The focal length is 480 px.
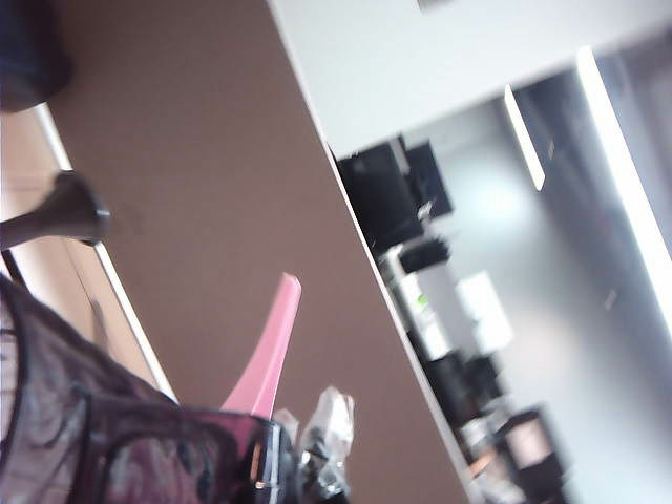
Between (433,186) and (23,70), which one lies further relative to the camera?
(433,186)

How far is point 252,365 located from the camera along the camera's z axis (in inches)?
16.83

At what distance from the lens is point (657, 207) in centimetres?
335.3

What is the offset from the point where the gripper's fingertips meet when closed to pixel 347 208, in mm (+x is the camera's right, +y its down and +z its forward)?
(15, -86, 462)

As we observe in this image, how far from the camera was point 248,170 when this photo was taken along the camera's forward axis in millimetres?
576

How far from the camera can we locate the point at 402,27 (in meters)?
1.964

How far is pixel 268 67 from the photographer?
0.552 meters

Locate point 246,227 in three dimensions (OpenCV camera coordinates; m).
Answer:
(-0.118, -0.029, 0.588)

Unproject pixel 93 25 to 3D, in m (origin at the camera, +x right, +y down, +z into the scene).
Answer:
(-0.305, -0.276, 0.589)

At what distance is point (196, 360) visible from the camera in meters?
0.635

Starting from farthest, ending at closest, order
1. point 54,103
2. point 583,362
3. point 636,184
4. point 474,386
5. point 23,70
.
point 583,362, point 636,184, point 474,386, point 54,103, point 23,70

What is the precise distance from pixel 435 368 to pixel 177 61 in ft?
7.826

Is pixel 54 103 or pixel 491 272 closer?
pixel 54 103

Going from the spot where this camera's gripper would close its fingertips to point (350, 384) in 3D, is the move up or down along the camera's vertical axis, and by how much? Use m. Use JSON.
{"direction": "down", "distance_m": 0.128}

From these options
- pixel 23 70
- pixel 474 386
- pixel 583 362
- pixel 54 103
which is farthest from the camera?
pixel 583 362

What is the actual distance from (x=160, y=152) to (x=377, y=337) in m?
0.353

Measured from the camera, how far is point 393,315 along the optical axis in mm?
567

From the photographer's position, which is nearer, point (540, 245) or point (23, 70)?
point (23, 70)

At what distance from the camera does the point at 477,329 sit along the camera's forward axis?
11.955ft

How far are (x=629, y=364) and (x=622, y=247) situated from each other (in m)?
0.924

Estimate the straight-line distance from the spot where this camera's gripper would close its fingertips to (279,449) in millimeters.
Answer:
10

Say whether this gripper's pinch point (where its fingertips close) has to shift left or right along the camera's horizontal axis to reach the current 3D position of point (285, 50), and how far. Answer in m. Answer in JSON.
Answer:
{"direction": "left", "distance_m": 0.056}

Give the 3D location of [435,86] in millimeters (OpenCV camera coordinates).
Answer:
(413, -727, 2125)

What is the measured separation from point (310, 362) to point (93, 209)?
35.3cm

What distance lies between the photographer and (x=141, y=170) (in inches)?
23.90

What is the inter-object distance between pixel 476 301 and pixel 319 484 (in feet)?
12.622

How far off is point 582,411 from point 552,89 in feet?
8.647
